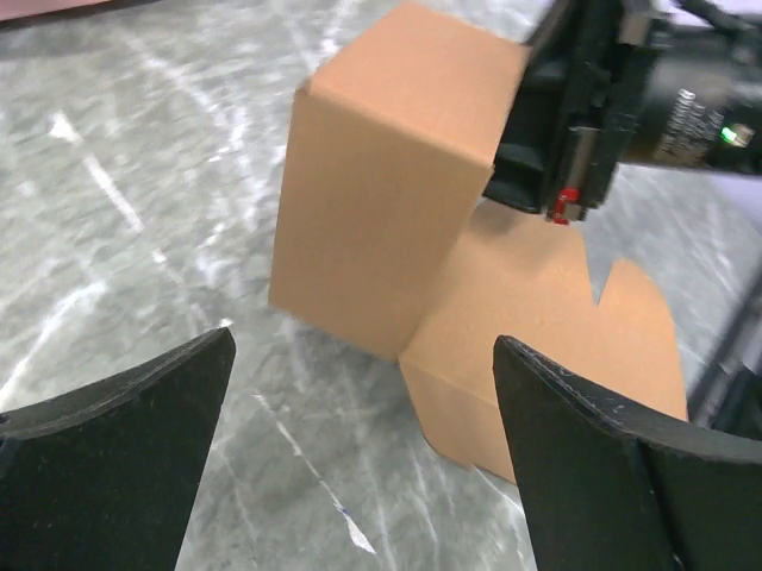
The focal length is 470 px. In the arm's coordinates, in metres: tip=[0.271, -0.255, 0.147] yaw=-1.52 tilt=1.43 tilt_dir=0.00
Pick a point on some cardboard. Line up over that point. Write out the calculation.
Cardboard: at (387, 261)
Where the gripper would land: (281, 434)
Offset right in the image ≈ 0.009 m
Offset up in the image ≈ 0.035 m
Image right, in the arm's axes = (cos(yaw), sin(yaw)) = (cos(-1.52), sin(-1.52)) = (0.051, -0.999)
Image up, in the arm's axes = (-sin(yaw), cos(yaw)) = (0.999, 0.051)
Move = offset right · image right + offset up · image up = 0.009 · (0.051, -0.999) + 0.035 · (0.999, 0.051) = (0.035, -0.007) m
New position = tip + move = (0.271, -0.255) + (0.035, -0.007) = (0.306, -0.262) m
Distance to move = √(0.035² + (-0.007)²) = 0.036 m
Lined up before the move (within 0.02 m)? 0.036 ≥ 0.02, so no
